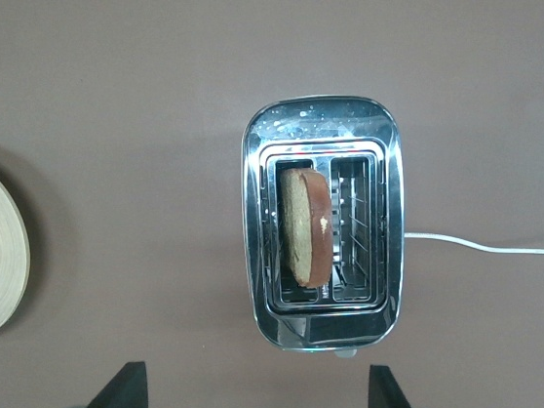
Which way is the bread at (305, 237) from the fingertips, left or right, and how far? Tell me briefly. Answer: Approximately 28 millimetres to the right.
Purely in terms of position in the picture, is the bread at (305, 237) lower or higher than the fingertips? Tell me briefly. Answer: In the picture, the bread at (305, 237) appears higher than the fingertips.
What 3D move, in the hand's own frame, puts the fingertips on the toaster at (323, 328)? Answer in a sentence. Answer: Go 49 millimetres to the right, 57 millimetres down and 206 millimetres forward.
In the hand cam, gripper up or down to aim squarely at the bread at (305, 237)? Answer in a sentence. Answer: It has to go up to point at the bread at (305, 237).
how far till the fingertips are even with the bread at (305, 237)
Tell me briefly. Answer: About 163 millimetres.
